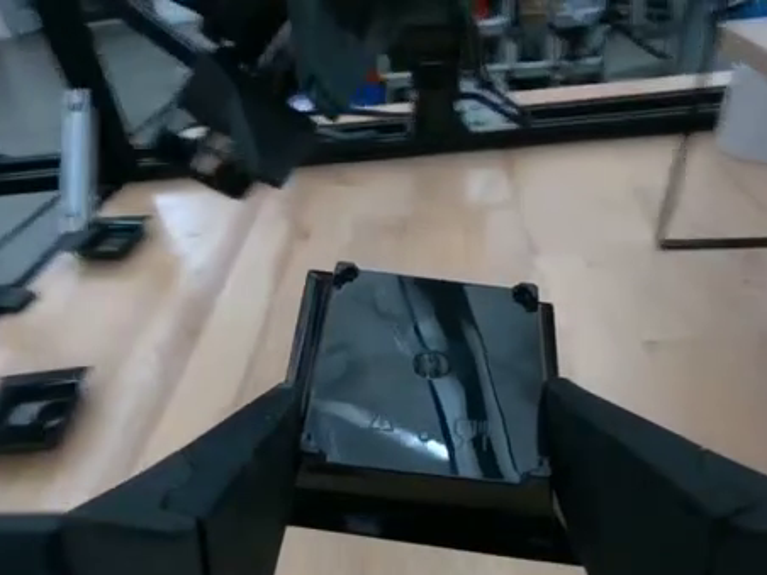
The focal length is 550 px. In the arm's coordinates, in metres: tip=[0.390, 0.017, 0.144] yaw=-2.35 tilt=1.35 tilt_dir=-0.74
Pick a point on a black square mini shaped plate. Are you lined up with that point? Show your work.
Black square mini shaped plate: pixel (423, 377)
Where the gripper would land, going straight down: (414, 402)
Error right in the image ≈ 0.002 m
Error up in the image ≈ 0.004 m
Image right, in the arm's axes = (cos(yaw), sin(yaw)) = (cos(-2.35), sin(-2.35)) = (-0.703, -0.711)
Image up, in the arm's axes = (-sin(yaw), cos(yaw)) = (0.711, -0.703)
Move = error right · image right + error up · image up = 0.002 · (-0.703, -0.711) + 0.004 · (0.711, -0.703) = (0.001, -0.004) m
New position = tip + move = (0.390, 0.017) + (0.001, -0.004) = (0.391, 0.013) m
Length of the move = √(0.001² + (-0.004)²) = 0.004 m
Lined up (within 0.02 m)? 0.004 < 0.02, so yes
